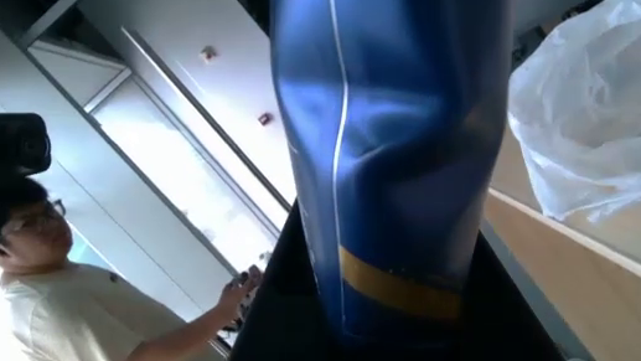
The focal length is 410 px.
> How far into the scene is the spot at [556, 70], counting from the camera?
That's 47.0 cm.
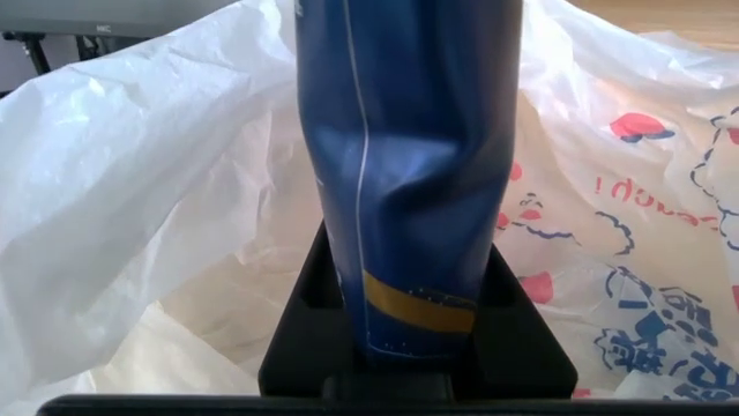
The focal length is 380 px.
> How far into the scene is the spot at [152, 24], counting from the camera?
That's 46.1 cm.
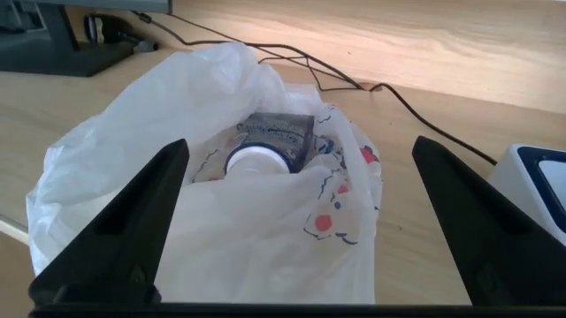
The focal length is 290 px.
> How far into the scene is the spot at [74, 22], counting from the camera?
That's 64.1 cm.
